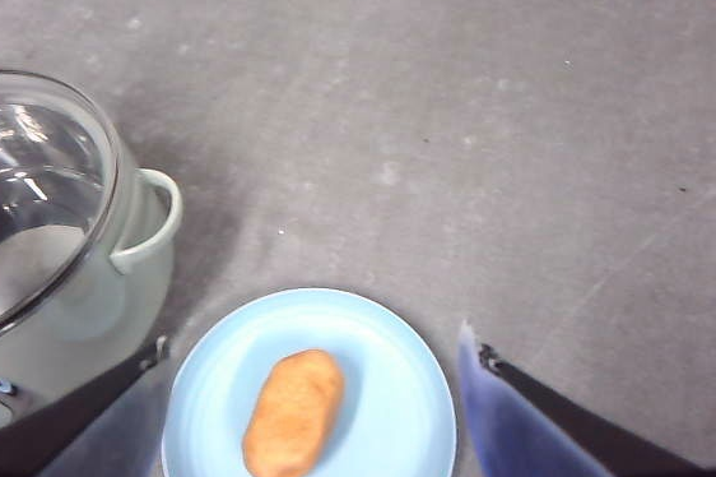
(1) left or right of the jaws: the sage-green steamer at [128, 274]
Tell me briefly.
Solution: The answer is left.
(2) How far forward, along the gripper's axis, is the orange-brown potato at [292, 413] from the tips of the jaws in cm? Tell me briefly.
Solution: Still 18.1cm.
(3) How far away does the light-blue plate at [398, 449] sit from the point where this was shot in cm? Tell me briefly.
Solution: Estimated at 39.5cm.
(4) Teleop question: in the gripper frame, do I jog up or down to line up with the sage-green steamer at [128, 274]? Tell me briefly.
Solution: Go down.
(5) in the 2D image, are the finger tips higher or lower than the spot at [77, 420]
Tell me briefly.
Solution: The finger tips are higher in the 2D image.
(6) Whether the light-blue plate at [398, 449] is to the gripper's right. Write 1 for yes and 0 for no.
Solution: 1
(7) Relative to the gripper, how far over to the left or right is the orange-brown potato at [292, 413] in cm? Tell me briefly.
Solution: Close to 1.6cm to the left.
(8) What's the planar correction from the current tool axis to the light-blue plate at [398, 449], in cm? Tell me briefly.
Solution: Shift 5.5cm to the right and 20.2cm down.
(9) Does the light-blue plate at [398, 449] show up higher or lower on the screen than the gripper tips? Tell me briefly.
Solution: The light-blue plate at [398, 449] is lower in the picture.
